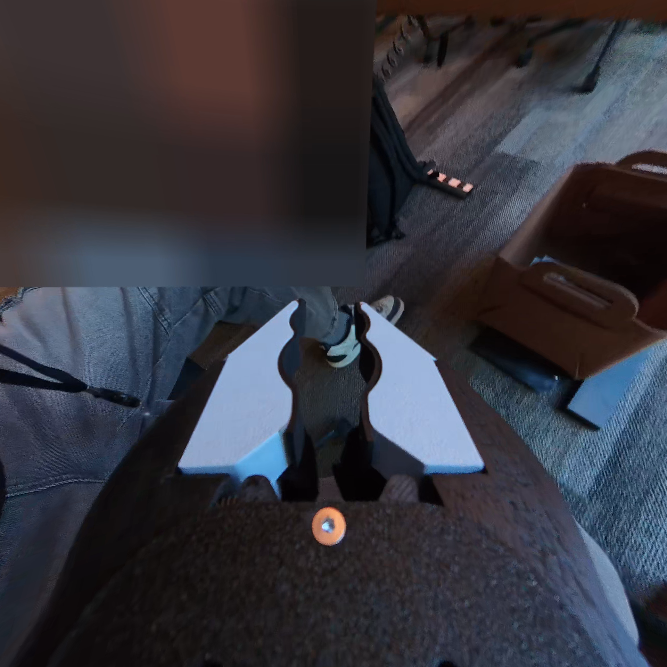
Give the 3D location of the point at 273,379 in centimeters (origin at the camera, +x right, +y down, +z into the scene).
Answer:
(-1.9, 1.4, 8.6)

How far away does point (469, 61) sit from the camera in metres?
1.50

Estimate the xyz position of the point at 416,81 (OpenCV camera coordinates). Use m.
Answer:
(0.451, -1.371, 1.522)

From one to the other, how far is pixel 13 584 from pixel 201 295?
0.29 meters

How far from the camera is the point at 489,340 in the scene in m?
0.79

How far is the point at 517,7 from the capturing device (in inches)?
8.56

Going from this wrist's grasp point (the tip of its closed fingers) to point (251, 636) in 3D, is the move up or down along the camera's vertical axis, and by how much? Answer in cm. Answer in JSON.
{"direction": "down", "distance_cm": 5.7}

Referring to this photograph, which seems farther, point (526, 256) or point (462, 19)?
point (462, 19)

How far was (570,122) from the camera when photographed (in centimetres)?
113.7

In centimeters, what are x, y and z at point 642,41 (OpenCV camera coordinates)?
(141.3, -133.4, 127.8)

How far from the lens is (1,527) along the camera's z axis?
20.5 centimetres

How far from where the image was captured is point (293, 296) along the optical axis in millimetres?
456

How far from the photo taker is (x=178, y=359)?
1.186 feet

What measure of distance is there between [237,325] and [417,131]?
1223 mm

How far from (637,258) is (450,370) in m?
1.04

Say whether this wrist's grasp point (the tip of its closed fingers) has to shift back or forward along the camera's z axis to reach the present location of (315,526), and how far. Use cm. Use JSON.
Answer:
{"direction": "back", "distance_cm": 10.2}

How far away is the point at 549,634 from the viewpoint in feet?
0.13

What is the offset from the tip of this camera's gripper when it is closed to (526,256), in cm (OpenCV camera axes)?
(54.7, -20.3, 64.2)

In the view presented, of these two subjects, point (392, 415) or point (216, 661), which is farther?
point (392, 415)

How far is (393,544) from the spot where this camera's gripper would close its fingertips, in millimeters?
117

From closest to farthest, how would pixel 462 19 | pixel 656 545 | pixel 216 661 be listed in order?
pixel 216 661 → pixel 656 545 → pixel 462 19

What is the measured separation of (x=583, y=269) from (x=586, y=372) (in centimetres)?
36.4

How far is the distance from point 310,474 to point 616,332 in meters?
0.66

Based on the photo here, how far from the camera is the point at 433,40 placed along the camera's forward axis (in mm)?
1556

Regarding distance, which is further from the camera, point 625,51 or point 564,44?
point 564,44

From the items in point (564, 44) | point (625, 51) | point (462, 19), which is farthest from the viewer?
point (462, 19)

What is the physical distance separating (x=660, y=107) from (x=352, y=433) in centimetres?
169.1
